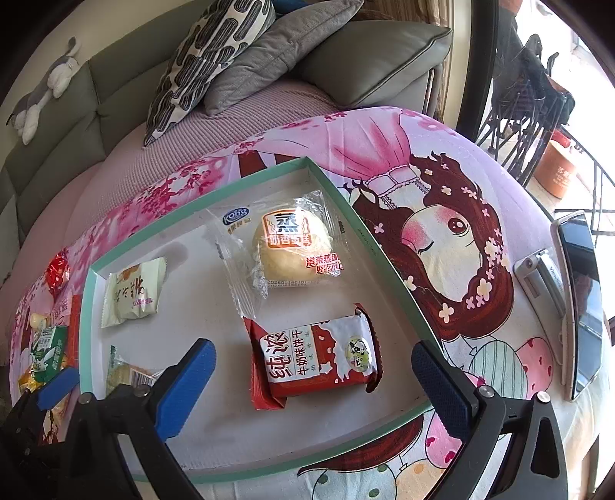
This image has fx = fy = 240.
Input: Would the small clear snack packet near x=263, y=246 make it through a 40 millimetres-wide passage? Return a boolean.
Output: False
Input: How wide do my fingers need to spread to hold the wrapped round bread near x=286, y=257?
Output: Around 50 millimetres
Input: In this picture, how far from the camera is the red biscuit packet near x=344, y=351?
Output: Around 126 millimetres
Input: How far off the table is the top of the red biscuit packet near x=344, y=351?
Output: Around 26 millimetres
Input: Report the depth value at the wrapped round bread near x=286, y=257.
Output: Around 145 millimetres
